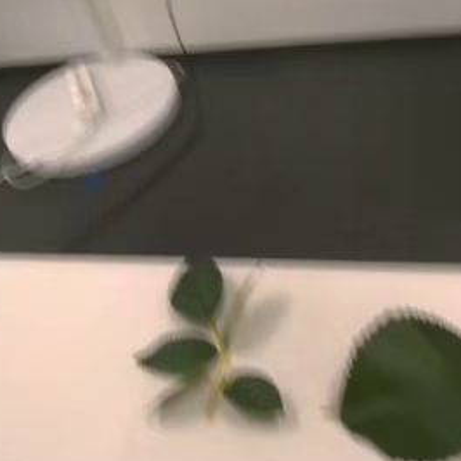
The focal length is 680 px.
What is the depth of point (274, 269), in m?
0.51
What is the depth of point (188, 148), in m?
1.90
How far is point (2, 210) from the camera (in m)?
1.88
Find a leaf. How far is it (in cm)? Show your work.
Pixel: (406, 389)
Opposite edges: (389, 456), (454, 332)
Size in the image = √((454 - 389)² + (456 - 332)²) = 140 px
Actual size ≈ 8.4 cm
Depth = focal length · actual size / size in the image = 680 · 8.4 / 140 = 40.8 cm
